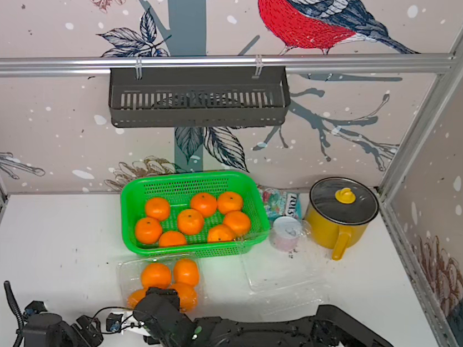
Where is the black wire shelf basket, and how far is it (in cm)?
(144, 97), 107.8 cm
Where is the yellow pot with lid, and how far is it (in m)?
(340, 209), 1.026 m
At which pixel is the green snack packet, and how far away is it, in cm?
(280, 202), 116.0 cm
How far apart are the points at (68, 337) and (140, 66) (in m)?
0.605
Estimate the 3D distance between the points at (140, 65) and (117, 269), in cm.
47.5
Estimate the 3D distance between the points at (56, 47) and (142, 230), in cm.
48.3
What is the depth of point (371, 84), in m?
0.997
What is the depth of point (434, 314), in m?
1.024
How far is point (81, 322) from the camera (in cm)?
80.4
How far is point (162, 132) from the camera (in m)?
1.117
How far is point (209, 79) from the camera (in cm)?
94.7
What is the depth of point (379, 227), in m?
1.157
